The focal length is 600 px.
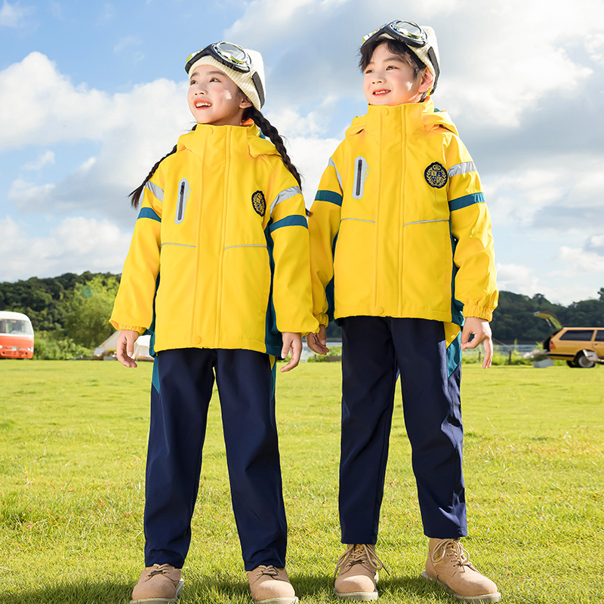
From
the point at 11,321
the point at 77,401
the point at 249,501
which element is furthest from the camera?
the point at 11,321

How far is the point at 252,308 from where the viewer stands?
2.19 meters

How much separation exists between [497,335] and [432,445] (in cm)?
3933

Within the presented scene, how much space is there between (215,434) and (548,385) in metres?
8.26

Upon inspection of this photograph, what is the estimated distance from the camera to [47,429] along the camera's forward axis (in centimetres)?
665

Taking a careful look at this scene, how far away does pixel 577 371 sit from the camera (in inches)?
692

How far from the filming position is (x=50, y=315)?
47750 millimetres

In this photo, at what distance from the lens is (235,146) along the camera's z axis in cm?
234

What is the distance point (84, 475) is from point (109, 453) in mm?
944

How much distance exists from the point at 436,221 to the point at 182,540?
5.07 ft

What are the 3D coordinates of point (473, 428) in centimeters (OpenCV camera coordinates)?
(195, 144, 679)

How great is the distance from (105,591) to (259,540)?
2.11ft

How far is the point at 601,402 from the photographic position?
9.52m

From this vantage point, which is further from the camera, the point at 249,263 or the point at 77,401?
the point at 77,401

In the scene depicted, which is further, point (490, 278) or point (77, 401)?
point (77, 401)

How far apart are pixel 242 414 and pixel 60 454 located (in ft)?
12.8

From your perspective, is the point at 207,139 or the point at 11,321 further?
the point at 11,321

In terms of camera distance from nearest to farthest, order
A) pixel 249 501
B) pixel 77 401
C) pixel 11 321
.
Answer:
pixel 249 501
pixel 77 401
pixel 11 321

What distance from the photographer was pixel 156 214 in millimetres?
2434

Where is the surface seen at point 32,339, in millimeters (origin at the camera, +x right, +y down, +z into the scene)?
(-11194, 1550, 24750)

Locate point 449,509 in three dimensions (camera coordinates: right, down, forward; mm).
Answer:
(563, 790, 2275)

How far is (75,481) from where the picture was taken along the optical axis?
4324 mm

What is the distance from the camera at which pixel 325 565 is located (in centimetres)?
257
